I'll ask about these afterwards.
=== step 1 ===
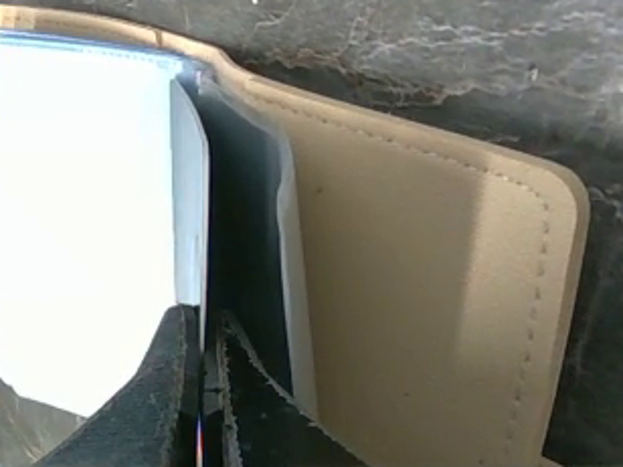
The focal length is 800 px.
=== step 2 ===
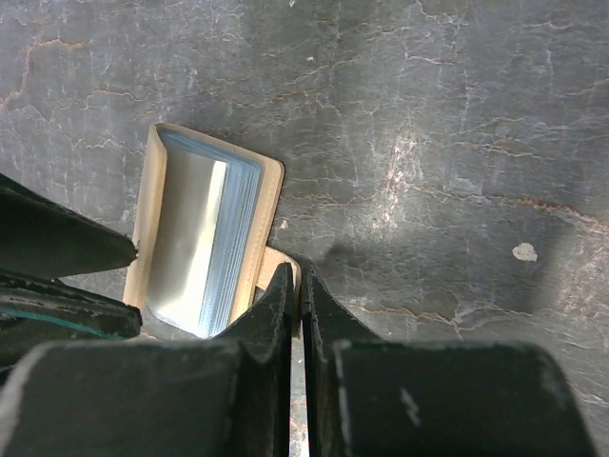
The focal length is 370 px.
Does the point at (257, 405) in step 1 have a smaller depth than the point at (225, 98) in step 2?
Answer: yes
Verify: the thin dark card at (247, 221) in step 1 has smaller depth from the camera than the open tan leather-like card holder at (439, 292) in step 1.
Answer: no
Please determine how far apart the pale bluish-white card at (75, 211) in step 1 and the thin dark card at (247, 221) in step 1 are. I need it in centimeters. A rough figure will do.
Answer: 6 centimeters
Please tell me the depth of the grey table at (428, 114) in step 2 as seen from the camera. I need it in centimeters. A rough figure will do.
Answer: 14 centimeters
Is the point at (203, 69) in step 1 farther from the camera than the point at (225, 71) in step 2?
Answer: no
